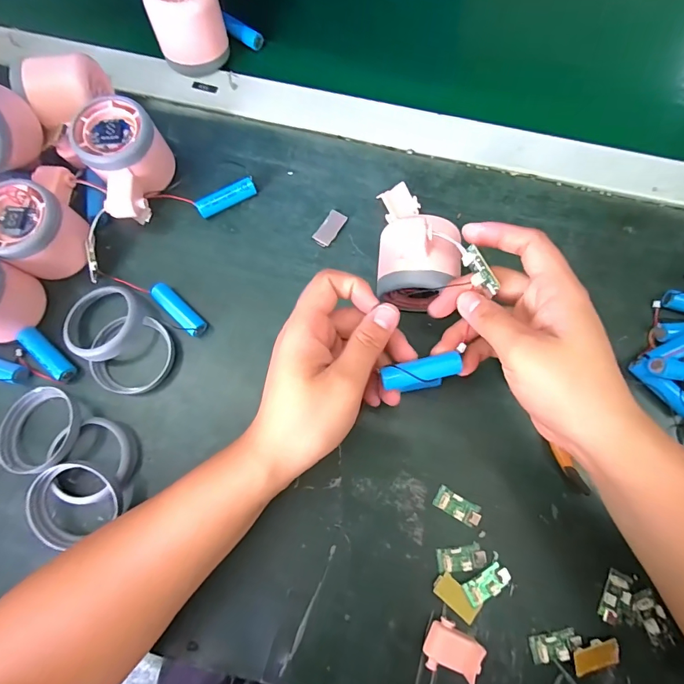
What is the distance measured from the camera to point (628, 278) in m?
0.32

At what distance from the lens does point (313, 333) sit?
228 mm

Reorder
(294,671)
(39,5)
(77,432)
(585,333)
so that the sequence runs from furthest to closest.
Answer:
(39,5)
(77,432)
(294,671)
(585,333)

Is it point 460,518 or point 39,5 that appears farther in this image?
point 39,5

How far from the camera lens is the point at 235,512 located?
22.2 centimetres

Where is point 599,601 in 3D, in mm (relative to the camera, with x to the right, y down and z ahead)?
(171, 172, 267)

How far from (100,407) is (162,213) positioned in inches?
6.42

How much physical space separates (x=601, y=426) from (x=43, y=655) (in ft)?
1.00

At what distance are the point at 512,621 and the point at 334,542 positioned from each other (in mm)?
126

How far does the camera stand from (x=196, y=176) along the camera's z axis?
13.49 inches

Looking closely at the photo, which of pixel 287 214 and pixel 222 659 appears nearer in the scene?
pixel 222 659

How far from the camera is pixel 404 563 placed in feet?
0.90

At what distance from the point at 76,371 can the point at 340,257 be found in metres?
0.22

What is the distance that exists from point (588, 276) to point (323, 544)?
0.29m

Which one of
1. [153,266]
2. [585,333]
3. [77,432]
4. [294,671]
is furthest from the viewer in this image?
[153,266]

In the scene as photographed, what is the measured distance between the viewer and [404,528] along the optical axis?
28.1 centimetres

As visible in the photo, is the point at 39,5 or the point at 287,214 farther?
the point at 39,5

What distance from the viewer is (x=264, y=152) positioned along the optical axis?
35.3 cm

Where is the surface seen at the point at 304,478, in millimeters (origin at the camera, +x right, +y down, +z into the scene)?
(-26, 96, 291)

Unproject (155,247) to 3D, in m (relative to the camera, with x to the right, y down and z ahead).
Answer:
(-0.150, -0.077, 0.332)

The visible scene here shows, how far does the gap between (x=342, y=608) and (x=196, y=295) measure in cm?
25.0

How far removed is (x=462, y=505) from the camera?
279 mm

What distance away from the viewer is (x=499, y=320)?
218 millimetres
